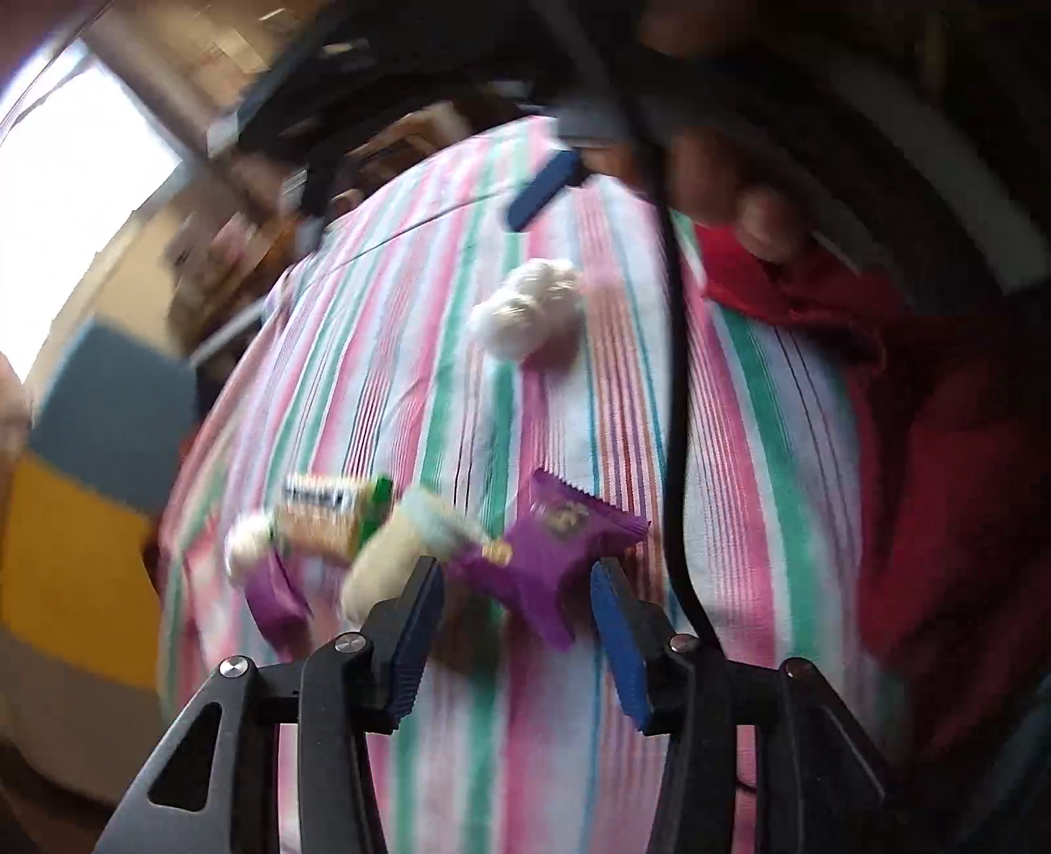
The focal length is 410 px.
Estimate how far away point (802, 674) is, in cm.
5.9
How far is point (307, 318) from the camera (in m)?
0.42
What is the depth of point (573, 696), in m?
0.15
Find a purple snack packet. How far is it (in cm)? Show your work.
Position in the image: (567, 529)
Edge pixels: (509, 608), (587, 494)
Apparent size = √((587 - 509)² + (608 - 494)²) = 138 px
True size ≈ 5.5 cm
Depth = focal length × true size / apparent size = 410 × 5.5 / 138 = 16.3 cm
